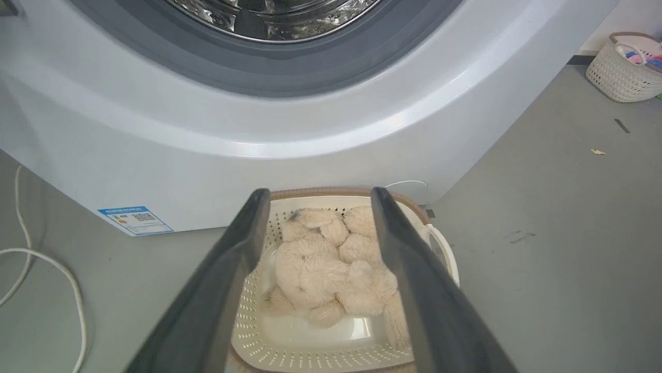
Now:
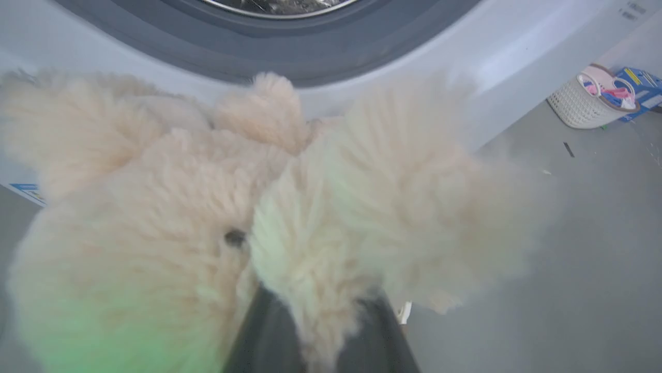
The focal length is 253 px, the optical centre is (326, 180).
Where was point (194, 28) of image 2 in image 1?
[236, 60]
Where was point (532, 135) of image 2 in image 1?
[577, 116]
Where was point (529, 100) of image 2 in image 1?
[539, 70]
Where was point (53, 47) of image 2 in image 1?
[138, 90]
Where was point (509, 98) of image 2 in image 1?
[517, 71]
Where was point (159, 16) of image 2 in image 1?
[210, 54]
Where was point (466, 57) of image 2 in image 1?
[465, 42]
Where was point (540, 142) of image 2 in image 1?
[586, 122]
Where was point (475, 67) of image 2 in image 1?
[476, 49]
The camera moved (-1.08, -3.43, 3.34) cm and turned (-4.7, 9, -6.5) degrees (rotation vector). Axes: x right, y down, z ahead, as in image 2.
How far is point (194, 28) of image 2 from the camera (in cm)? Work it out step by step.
In image 1: (236, 60)
Lens distortion: small
Without the rotation = (236, 60) rotated by (4.7, -9, 6.5) degrees = (200, 11)
Disparity in y = 11 - 28 = -17 px
Pixels from centre = 11 - 180 = -169 px
Depth = (focal length * move down - pixels from centre * move ahead) / disparity = (253 * (-3.43) - (-169) * 3.34) / (-17) = (-867.79 - (-564.46)) / (-17) = -303.33 / (-17) = 17.8 cm
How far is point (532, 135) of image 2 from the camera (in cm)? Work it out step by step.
In image 1: (577, 116)
Lens distortion: too large to triangulate
Estimated depth ~ 85.8 cm
